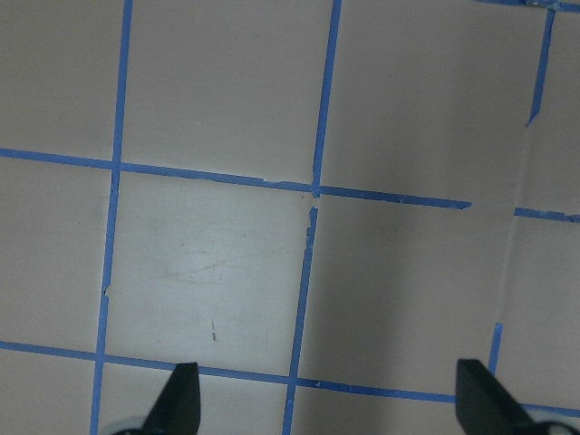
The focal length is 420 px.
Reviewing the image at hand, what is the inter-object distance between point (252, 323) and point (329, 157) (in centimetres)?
22.2

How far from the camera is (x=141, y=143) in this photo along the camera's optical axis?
49.7cm

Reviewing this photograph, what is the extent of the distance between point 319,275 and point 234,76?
0.255 meters

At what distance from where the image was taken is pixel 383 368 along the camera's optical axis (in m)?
0.516

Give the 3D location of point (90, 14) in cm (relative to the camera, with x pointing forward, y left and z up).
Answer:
(48.4, 23.4, 23.7)

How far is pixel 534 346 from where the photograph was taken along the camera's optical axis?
51.1 centimetres

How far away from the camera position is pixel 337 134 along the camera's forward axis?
492 mm

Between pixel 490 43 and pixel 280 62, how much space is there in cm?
24.1

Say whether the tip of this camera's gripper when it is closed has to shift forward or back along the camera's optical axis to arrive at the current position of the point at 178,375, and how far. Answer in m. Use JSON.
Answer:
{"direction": "back", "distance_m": 0.026}

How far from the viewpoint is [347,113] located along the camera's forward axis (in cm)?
48.9

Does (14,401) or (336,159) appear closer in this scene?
(336,159)

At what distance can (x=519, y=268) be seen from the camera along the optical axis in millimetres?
502

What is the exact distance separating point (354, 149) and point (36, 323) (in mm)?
444

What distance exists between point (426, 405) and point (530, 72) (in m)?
0.415

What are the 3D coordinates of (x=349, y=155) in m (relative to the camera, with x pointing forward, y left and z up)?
(0.494, -0.067, 0.075)

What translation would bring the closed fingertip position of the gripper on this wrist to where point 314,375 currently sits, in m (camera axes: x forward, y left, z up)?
(0.358, -0.014, -0.136)

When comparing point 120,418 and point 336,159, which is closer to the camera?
point 336,159

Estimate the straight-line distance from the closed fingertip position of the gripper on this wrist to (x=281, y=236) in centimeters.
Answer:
34.7

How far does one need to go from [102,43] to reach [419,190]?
407mm

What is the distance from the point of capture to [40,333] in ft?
1.709

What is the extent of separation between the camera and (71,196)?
1.653 feet

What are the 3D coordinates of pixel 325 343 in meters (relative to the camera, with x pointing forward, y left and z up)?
(0.515, -0.041, -0.152)

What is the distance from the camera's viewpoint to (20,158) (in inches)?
19.71

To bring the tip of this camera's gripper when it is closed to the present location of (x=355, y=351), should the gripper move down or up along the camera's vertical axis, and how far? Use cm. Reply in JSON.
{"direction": "down", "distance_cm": 10.4}
